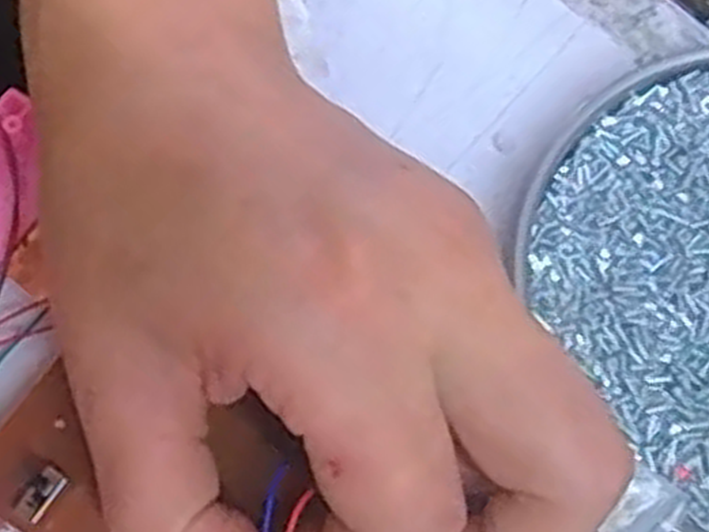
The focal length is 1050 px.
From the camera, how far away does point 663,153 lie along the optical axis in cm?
28.7

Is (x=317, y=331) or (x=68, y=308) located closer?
(x=317, y=331)

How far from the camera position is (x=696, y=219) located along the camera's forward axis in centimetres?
28.7

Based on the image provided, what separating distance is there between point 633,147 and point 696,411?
0.237 feet

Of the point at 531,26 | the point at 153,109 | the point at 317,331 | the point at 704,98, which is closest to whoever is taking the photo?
the point at 317,331

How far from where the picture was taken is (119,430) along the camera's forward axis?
0.19 m

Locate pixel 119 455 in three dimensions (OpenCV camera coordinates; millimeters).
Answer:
(-43, 34, 190)

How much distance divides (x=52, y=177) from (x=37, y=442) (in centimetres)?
6.4

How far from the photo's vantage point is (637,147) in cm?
28.8

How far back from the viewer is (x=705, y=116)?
0.942 ft

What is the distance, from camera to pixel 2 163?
249 millimetres

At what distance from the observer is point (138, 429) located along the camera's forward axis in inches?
7.42

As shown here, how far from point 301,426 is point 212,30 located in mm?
87

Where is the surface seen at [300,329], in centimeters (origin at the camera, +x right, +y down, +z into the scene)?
(-0.9, 1.0, 16.4)

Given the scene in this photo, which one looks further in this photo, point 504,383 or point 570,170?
point 570,170

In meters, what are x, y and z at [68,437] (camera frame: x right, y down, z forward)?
(-0.063, 0.038, 0.230)

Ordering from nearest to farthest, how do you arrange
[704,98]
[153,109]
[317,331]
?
[317,331], [153,109], [704,98]

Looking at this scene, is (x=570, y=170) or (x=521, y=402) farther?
(x=570, y=170)

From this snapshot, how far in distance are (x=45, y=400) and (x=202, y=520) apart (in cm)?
6.1

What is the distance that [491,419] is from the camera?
17.6 centimetres

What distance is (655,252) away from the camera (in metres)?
0.28

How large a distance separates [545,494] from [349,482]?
0.108 feet

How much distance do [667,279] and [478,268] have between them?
12.1cm
